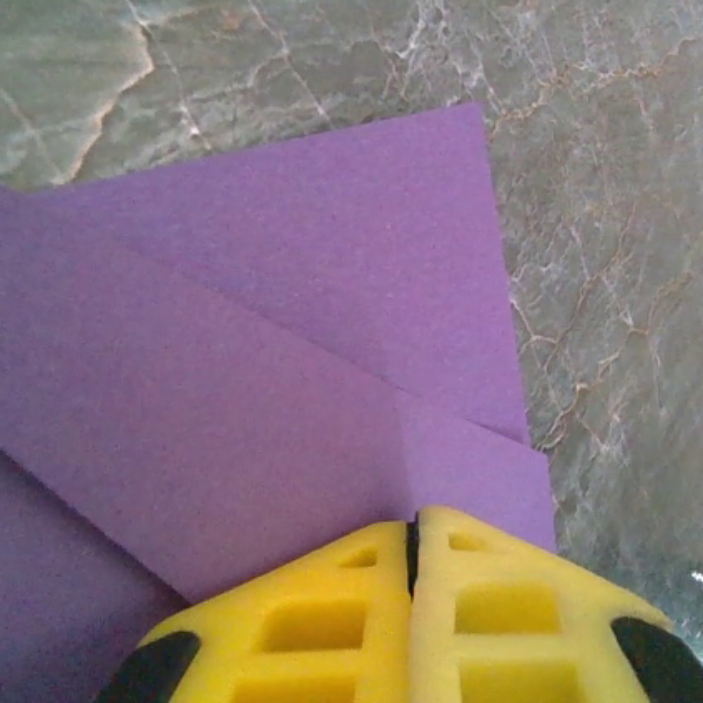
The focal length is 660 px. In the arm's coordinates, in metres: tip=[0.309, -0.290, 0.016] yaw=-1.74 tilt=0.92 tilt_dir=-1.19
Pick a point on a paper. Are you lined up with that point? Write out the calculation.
Paper: at (218, 444)
Going straight down, the gripper lands at: (395, 537)
Gap right in the image ≈ -0.029 m
Gap up in the image ≈ 0.019 m
Image right, in the arm's axes = (cos(yaw), sin(yaw)) = (cos(-1.74), sin(-1.74)) = (-0.168, -0.986)
Image up, in the arm's axes = (-sin(yaw), cos(yaw)) = (0.986, -0.168)
Move = gap right × image right + gap up × image up = -0.029 × (-0.168, -0.986) + 0.019 × (0.986, -0.168) = (0.024, 0.025) m
New position = tip + move = (0.309, -0.290) + (0.024, 0.025) = (0.333, -0.265) m
Length of the move = √(0.024² + 0.025²) = 0.035 m
Lined up (within 0.02 m)? 0.035 ≥ 0.02, so no
